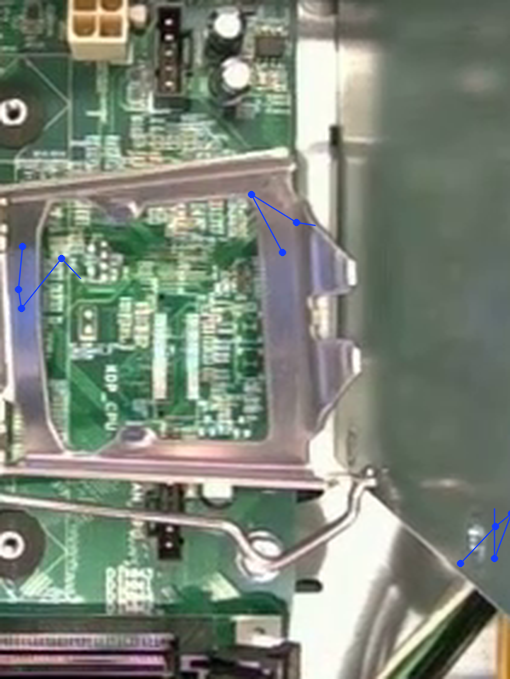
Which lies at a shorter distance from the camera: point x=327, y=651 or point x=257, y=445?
Point x=257, y=445
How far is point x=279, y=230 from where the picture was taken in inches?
5.5 in
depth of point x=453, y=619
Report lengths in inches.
6.5 in
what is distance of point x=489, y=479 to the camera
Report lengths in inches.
4.0 in
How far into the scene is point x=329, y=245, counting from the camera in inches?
5.2 in
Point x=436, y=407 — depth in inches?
4.7 in
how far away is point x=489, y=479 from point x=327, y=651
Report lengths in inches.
3.6 in
